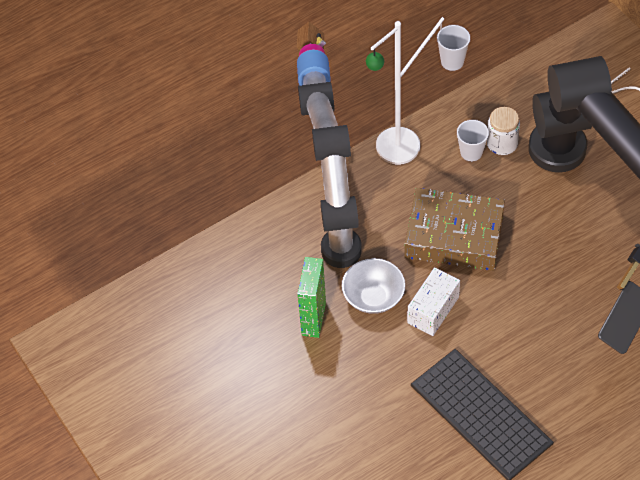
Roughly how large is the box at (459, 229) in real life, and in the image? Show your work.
True size ≈ 20.3 cm
Opposite edges: (409, 222), (499, 235)
Size in the image = √((499 − 409)² + (235 − 222)²) = 91 px
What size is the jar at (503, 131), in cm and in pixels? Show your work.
True size ≈ 11.2 cm
Opposite edges: (502, 154), (505, 107)
Size in the image = √((505 − 502)² + (154 − 107)²) = 47 px
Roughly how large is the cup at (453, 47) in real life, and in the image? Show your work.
True size ≈ 10.2 cm
Opposite edges: (453, 25), (453, 70)
Size in the image = 70 − 25 = 45 px
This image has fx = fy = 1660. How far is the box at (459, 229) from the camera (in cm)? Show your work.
Depth = focal length × true size / size in the image = 1660 × 20.3 / 91 = 370.3 cm
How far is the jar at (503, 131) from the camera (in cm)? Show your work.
Depth = focal length × true size / size in the image = 1660 × 11.2 / 47 = 395.6 cm
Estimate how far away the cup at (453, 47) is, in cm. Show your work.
Depth = focal length × true size / size in the image = 1660 × 10.2 / 45 = 376.3 cm
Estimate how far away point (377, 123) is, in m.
4.812
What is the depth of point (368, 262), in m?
3.684
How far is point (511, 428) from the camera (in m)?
3.477
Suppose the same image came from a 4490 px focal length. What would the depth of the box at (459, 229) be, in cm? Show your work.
Depth = focal length × true size / size in the image = 4490 × 20.3 / 91 = 1001.6 cm
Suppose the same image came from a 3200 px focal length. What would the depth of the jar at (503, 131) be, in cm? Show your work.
Depth = focal length × true size / size in the image = 3200 × 11.2 / 47 = 762.6 cm
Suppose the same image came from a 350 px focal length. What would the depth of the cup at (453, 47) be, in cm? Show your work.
Depth = focal length × true size / size in the image = 350 × 10.2 / 45 = 79.3 cm
